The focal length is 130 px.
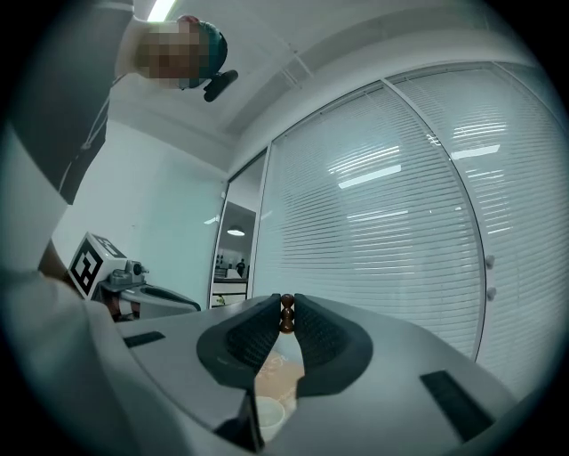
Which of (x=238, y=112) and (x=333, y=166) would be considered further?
(x=238, y=112)

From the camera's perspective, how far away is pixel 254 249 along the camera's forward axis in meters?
0.92

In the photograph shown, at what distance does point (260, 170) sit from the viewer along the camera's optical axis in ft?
5.34

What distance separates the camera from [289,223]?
2.576 feet

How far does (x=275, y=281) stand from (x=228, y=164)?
2.09 m

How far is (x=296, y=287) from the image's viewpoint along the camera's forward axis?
2.069ft

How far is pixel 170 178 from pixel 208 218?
26.94 inches

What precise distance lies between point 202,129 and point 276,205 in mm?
2175

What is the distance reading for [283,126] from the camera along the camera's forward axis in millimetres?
1193

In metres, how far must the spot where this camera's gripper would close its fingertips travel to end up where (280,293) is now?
0.65

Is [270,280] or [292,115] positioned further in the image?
[292,115]

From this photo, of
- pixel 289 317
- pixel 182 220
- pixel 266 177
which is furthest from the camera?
pixel 182 220

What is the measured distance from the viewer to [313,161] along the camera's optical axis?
0.80m

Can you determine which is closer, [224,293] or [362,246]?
[362,246]

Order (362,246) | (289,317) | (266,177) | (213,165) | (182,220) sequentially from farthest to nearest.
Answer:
(213,165), (182,220), (266,177), (362,246), (289,317)

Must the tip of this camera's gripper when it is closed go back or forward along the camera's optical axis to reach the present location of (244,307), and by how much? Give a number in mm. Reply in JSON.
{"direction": "back", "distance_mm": 26}

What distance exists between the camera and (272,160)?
1.12 metres

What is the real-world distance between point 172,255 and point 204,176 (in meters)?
1.07

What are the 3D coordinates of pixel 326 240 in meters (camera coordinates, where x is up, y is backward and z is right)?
(-0.059, -0.596, 0.184)

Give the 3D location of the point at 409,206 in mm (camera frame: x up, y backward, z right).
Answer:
(80, -389, 452)

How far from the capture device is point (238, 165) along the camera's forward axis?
1.66 meters

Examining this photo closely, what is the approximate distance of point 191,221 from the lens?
1410 mm

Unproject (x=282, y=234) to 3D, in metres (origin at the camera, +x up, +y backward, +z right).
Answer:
(-0.040, -0.800, -0.024)

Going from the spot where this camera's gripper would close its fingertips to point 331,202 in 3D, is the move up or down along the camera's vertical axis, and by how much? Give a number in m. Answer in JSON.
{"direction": "up", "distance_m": 0.178}

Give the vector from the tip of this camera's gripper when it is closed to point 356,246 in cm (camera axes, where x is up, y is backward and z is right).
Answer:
(-2.0, -39.0, 28.8)

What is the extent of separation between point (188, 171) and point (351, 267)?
197.5cm

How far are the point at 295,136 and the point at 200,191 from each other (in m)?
1.32
